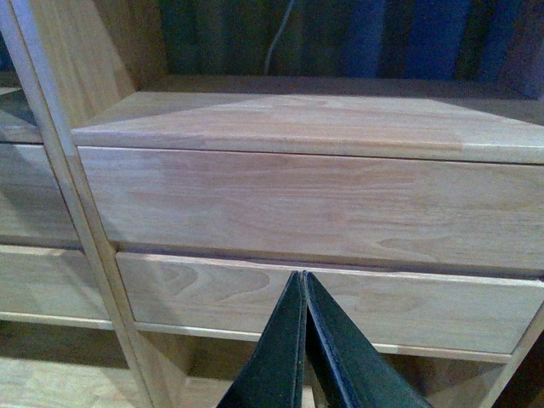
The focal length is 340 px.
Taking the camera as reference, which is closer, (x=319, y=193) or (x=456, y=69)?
(x=319, y=193)

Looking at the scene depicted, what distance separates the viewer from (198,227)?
15.75 inches

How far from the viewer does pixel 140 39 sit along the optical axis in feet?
1.62

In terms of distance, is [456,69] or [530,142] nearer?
[530,142]

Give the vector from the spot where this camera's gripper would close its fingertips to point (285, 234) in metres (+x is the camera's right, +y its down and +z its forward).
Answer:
(0.007, 0.008, 0.292)

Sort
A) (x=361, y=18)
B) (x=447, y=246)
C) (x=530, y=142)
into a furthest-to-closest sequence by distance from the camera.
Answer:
(x=361, y=18), (x=447, y=246), (x=530, y=142)

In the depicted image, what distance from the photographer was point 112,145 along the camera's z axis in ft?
1.16

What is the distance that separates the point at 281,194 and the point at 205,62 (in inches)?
17.77

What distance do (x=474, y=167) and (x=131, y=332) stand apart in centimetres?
52.7

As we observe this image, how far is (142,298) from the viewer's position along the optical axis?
1.590 feet

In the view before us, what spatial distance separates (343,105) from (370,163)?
4.91 inches

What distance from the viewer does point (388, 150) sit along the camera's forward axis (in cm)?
32.6

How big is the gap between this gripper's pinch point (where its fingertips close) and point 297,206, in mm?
270

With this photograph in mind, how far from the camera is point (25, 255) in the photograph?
18.09 inches

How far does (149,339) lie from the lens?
589 millimetres

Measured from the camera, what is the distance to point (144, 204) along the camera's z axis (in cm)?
38.9

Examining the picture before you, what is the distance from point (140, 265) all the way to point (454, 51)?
0.67 meters

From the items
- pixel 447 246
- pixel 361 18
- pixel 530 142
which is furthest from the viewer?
pixel 361 18

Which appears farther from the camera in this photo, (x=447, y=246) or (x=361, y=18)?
(x=361, y=18)

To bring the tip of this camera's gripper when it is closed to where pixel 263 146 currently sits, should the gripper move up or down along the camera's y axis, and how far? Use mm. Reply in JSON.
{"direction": "up", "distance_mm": 84}

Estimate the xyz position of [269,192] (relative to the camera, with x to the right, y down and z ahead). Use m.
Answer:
(-0.003, -0.017, 0.363)

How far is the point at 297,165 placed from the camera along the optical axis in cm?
34.3

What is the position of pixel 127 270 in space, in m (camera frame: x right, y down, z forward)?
(-0.196, 0.085, 0.456)

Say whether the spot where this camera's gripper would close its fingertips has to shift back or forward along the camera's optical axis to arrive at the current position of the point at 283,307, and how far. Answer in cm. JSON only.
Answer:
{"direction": "back", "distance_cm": 2.0}

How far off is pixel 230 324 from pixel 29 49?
40.1cm

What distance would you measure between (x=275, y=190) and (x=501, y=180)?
0.22 metres

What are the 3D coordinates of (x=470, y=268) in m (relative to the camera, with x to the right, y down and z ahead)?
(0.238, 0.072, 0.403)
